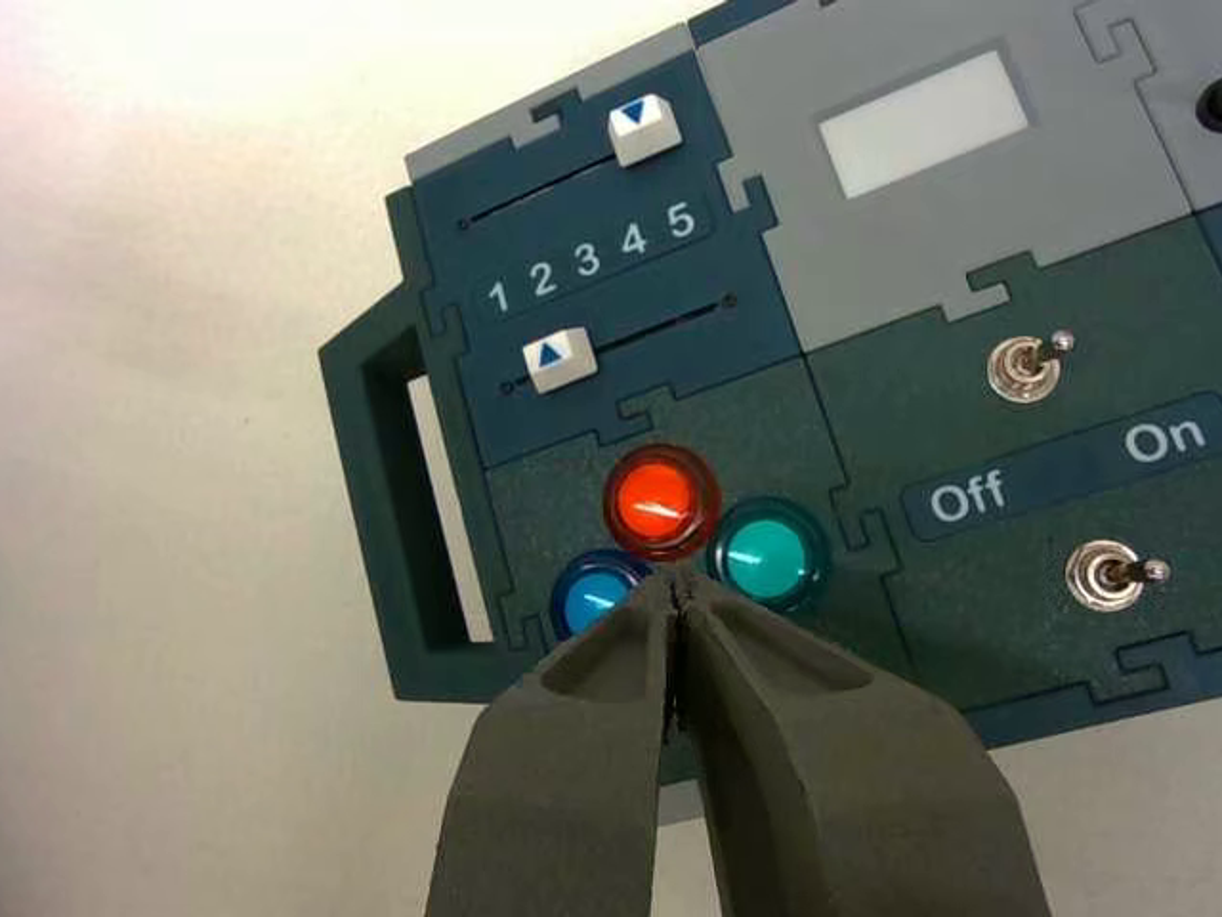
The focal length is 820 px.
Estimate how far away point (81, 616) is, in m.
0.391
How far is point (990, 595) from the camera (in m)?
0.198
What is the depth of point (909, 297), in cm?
21.2
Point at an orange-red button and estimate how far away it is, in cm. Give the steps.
Pixel: (663, 497)
Endpoints: (604, 502), (720, 502)
Apparent size = 720 − 604 = 116 px
True size ≈ 3.2 cm
Depth = focal length × true size ÷ apparent size = 820 × 3.2 ÷ 116 = 22.6 cm
